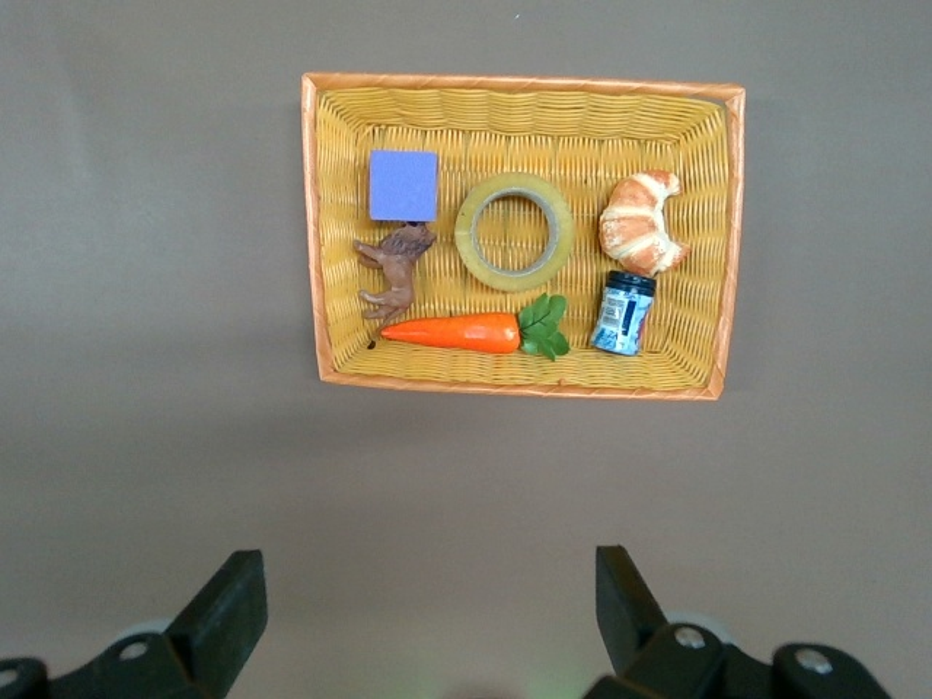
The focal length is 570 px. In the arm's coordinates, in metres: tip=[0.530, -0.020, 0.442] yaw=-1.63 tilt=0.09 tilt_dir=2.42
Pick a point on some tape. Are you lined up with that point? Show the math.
Tape: pixel (526, 185)
Going straight down, the gripper lands at: (476, 335)
Offset right in the image: about 0.049 m
Offset up in the image: about 0.146 m
Image right, in the arm's axes = (cos(yaw), sin(yaw)) = (cos(-1.63), sin(-1.63)) = (-0.059, -0.998)
Image up, in the arm's axes = (-sin(yaw), cos(yaw)) = (0.998, -0.059)
Move = offset right * image right + offset up * image up = 0.049 * (-0.059, -0.998) + 0.146 * (0.998, -0.059) = (0.143, -0.058) m
Target = tip + move = (0.530, -0.020) + (0.143, -0.058) = (0.673, -0.078) m
Distance to move = sqrt(0.143^2 + (-0.058)^2) = 0.154 m
Lined up (within 0.02 m)? 0.154 >= 0.02, so no
